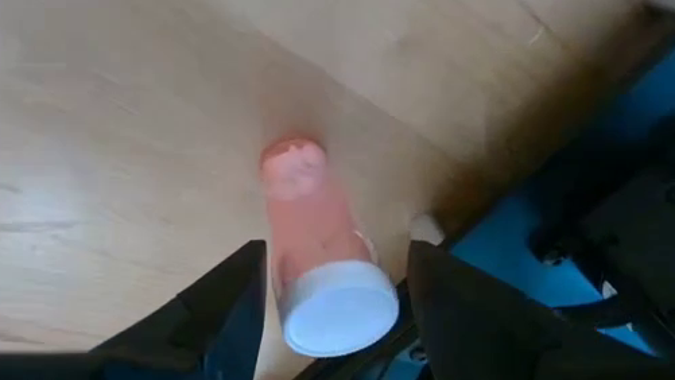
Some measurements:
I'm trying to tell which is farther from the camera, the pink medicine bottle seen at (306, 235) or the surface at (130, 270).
The surface at (130, 270).

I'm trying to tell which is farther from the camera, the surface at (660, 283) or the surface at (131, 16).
The surface at (660, 283).

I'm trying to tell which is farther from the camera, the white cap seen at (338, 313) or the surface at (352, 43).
The surface at (352, 43).

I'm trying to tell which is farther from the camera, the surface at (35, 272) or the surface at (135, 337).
The surface at (35, 272).

